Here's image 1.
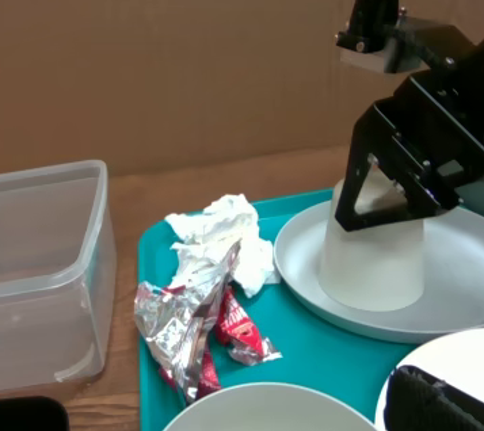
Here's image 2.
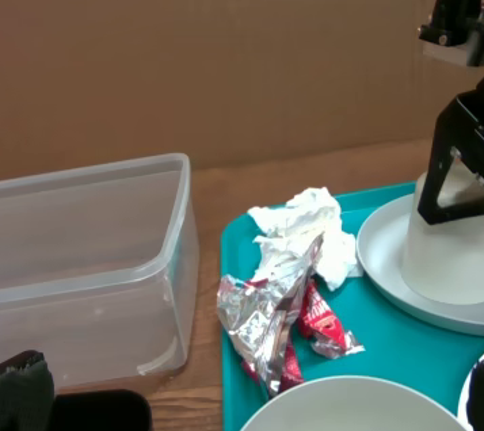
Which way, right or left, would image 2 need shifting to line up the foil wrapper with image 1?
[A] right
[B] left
[B]
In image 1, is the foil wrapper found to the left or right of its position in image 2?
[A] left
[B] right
[A]
